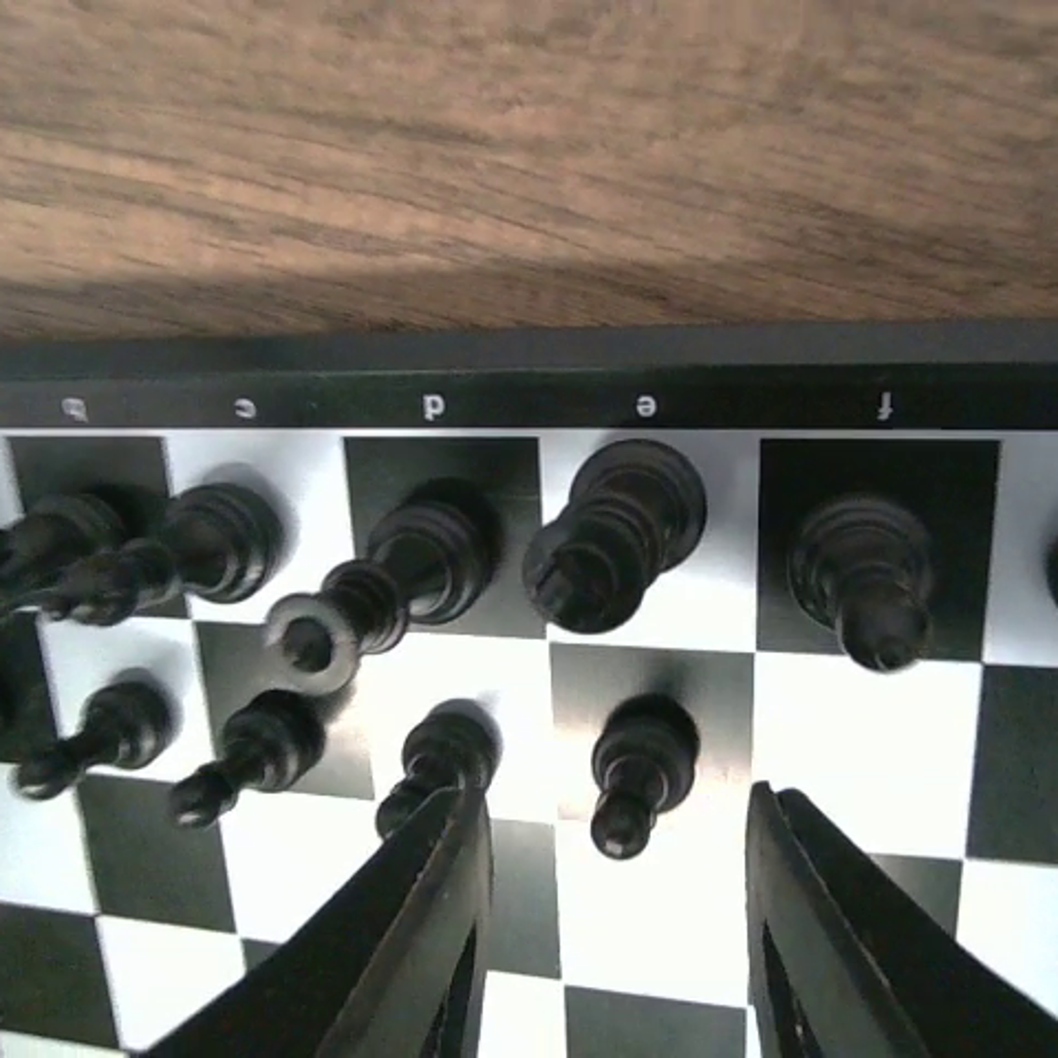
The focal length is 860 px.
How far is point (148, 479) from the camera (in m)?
0.141
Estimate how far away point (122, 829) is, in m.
0.161
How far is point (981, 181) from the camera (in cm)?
12.1
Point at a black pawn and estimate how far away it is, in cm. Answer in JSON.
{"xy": [646, 748], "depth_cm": 12.7}
